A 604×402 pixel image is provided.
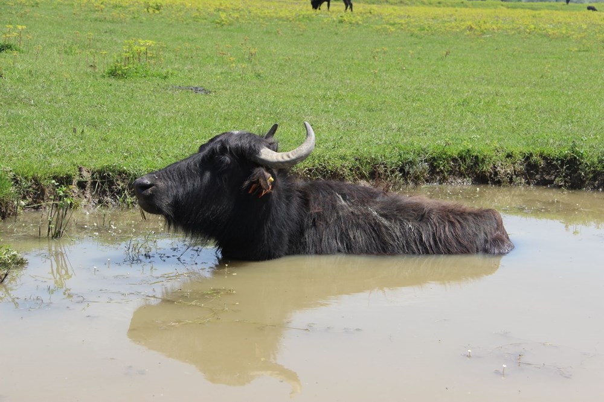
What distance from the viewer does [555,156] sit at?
18.3m

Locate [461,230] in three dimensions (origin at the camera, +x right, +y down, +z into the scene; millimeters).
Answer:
(1403, 257, 13062)

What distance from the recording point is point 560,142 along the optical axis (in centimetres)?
1934

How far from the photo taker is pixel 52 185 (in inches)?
566

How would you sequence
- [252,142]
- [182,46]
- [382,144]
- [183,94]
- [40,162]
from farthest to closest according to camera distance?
[182,46]
[183,94]
[382,144]
[40,162]
[252,142]

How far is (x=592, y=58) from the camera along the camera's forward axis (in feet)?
135

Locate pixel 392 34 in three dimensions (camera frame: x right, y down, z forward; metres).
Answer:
(3.07, -5.65, 50.50)

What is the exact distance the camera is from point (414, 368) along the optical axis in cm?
800

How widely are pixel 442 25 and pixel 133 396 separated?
54.0 m

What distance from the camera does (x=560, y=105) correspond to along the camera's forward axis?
85.6 feet

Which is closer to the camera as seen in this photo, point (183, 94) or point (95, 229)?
point (95, 229)

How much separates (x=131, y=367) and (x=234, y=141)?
4.09 metres

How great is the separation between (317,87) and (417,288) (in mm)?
16859

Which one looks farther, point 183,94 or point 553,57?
point 553,57

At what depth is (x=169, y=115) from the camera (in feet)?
68.6

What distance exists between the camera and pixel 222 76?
94.9ft

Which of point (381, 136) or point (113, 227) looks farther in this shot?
point (381, 136)

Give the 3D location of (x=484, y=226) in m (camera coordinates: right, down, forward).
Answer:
(1.62, 0.23, 13.20)

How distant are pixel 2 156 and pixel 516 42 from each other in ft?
114

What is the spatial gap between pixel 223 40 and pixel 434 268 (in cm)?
2923

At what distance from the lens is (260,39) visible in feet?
140

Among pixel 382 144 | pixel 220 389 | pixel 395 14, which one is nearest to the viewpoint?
pixel 220 389

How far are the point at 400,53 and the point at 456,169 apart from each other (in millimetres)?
22337
